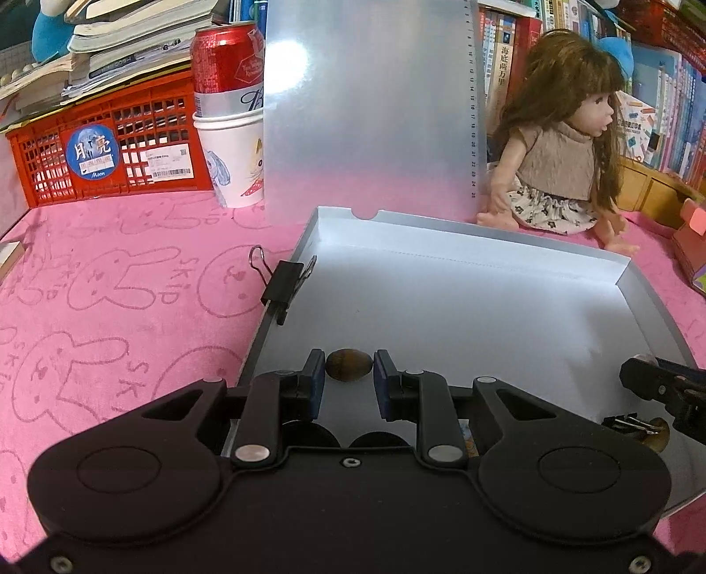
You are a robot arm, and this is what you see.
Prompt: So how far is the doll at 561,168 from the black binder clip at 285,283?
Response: Around 30.9 cm

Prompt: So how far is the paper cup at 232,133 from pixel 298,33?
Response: Around 11.8 cm

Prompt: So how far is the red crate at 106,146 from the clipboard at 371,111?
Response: Around 32.7 cm

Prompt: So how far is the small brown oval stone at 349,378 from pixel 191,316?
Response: Around 11.4 cm

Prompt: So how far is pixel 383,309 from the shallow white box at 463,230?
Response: Around 9.5 cm

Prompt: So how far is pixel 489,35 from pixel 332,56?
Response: Around 19.4 cm

